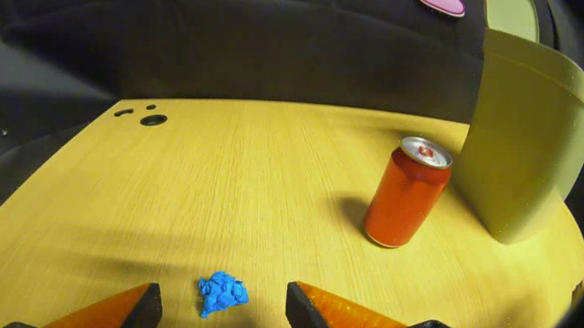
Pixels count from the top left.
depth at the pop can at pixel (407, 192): 22.3 cm.
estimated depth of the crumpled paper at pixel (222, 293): 16.9 cm.
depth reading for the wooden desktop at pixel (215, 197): 28.1 cm.
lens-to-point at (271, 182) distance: 32.5 cm.
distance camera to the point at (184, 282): 17.9 cm.
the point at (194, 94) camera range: 51.3 cm.
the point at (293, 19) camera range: 42.7 cm.
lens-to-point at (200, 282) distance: 17.9 cm.
